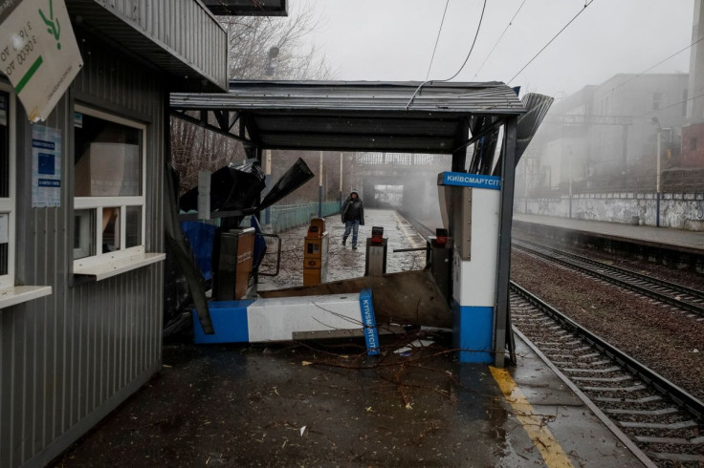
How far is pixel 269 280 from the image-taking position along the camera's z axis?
11766mm

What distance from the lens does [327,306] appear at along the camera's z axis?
6191 mm

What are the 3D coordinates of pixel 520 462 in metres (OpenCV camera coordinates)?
(1.21, 1.64, 3.76)

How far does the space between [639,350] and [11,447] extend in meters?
7.46

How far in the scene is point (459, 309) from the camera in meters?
6.04

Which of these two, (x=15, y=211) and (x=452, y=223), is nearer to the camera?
(x=15, y=211)

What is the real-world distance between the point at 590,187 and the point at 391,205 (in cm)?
3300

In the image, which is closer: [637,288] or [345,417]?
[345,417]

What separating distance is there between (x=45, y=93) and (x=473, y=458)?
141 inches

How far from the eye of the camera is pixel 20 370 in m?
3.21

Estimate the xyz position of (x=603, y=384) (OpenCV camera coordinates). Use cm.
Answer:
(281, 169, 586)

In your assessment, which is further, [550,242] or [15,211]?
[550,242]

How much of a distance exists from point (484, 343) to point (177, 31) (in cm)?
452

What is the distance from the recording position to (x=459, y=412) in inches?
182

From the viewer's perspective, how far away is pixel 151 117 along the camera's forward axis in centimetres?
503

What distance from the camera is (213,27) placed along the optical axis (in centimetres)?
508

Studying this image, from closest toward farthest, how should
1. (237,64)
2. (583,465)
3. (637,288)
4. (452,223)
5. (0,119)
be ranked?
(0,119) → (583,465) → (452,223) → (637,288) → (237,64)

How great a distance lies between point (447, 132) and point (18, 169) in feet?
21.4

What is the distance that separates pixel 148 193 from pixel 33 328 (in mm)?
1989

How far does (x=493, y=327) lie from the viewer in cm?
598

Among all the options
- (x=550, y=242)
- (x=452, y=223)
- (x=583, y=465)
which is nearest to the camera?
(x=583, y=465)

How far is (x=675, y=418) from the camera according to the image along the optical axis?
489 cm

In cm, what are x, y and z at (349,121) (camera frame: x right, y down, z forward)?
(-4, -177, 823)
